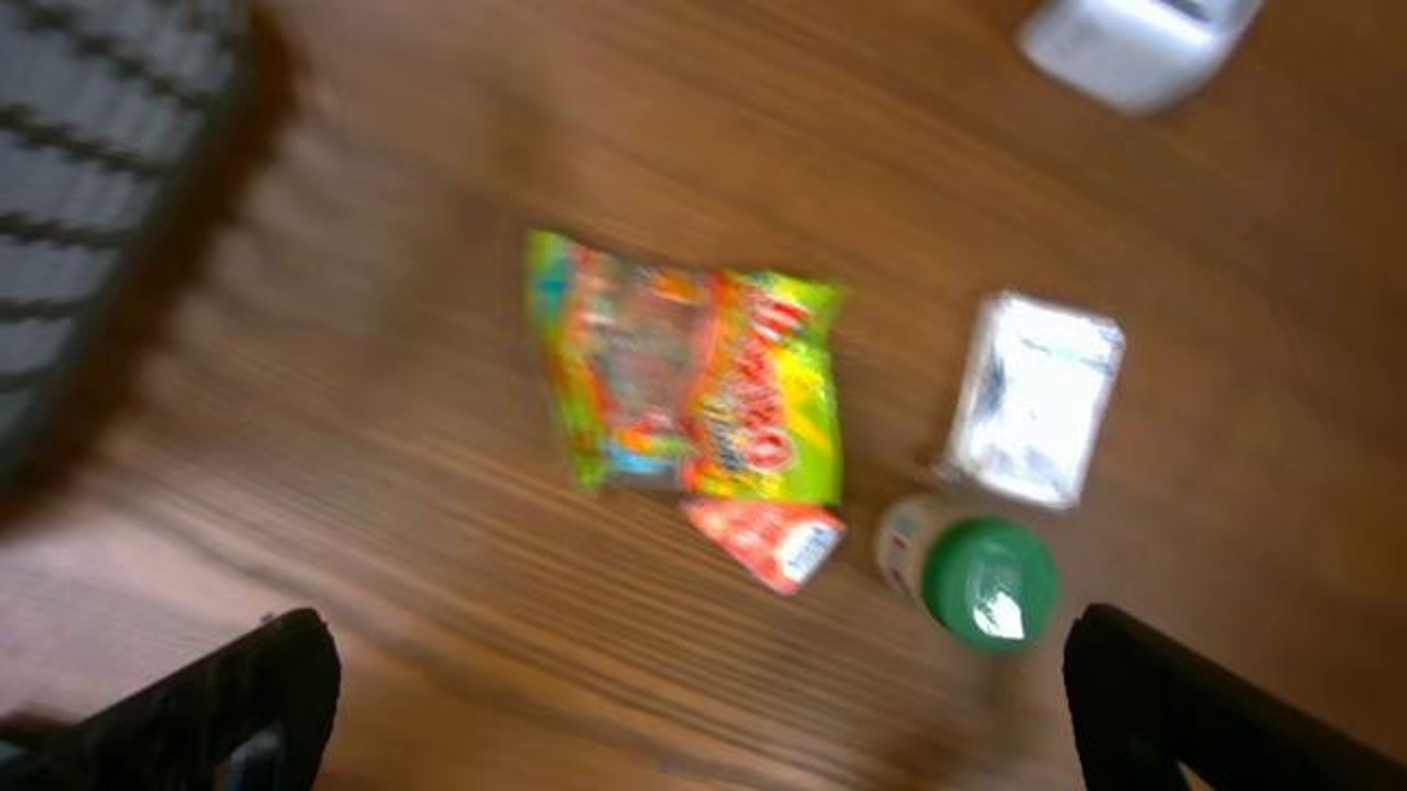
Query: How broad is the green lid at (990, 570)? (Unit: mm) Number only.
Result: 64
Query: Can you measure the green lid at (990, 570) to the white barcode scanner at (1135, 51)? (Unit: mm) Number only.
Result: 294
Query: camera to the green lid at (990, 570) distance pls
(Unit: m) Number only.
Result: 0.349
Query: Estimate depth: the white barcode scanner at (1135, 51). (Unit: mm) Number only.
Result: 389
